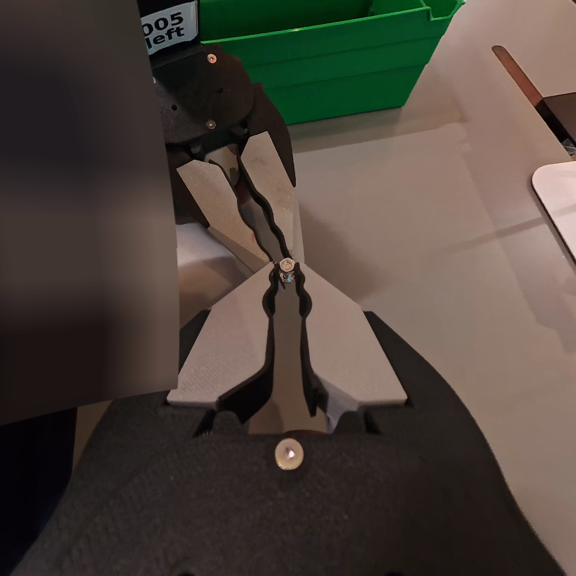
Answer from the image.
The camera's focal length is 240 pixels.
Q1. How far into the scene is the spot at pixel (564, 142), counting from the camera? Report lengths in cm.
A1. 31.2 cm

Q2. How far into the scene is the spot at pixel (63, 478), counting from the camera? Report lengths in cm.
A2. 23.3 cm

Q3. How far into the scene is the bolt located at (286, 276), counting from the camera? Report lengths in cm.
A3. 14.6 cm

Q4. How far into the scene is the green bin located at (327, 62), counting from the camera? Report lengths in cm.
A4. 25.4 cm

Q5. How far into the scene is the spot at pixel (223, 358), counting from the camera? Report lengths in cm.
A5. 7.5 cm

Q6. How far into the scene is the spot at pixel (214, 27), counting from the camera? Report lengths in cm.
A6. 35.2 cm

